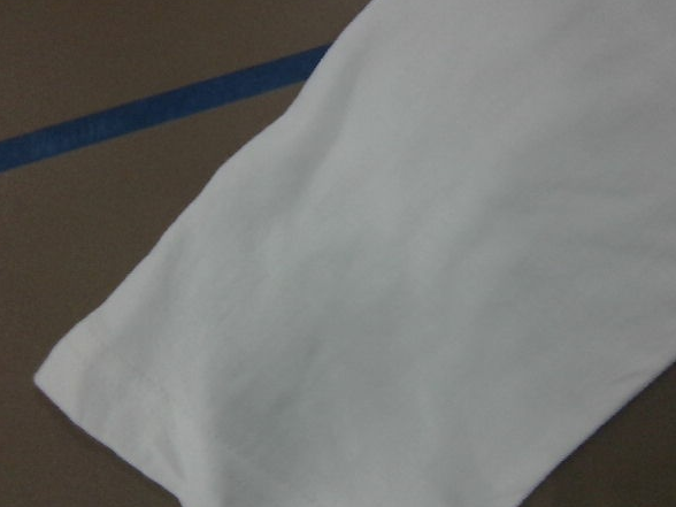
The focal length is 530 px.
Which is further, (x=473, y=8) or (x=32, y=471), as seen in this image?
(x=473, y=8)

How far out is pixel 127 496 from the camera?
6.07 inches

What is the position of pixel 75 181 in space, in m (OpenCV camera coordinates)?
(-0.082, -0.023, 0.168)

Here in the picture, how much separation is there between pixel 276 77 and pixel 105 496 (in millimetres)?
137

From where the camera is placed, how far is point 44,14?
17.7 centimetres

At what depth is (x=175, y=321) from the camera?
162 millimetres

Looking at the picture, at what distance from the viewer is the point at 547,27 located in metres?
0.18

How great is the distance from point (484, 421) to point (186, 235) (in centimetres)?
10.6

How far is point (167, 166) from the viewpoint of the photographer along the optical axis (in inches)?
6.68

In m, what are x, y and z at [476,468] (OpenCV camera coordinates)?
(0.041, 0.063, 0.155)

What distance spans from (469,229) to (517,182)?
0.072 feet

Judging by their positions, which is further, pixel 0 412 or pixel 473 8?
pixel 473 8

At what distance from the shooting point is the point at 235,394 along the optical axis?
0.16 metres

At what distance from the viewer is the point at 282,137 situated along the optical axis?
17.0 cm

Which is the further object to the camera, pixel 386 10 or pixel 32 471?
pixel 386 10

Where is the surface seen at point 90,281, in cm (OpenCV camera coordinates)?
(-7.5, 0.8, 16.4)

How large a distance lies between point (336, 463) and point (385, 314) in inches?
1.81

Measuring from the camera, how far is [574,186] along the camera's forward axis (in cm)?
16.9

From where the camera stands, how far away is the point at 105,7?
0.583 ft

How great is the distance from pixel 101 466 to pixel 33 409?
26 millimetres

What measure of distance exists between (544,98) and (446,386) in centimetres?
9.8
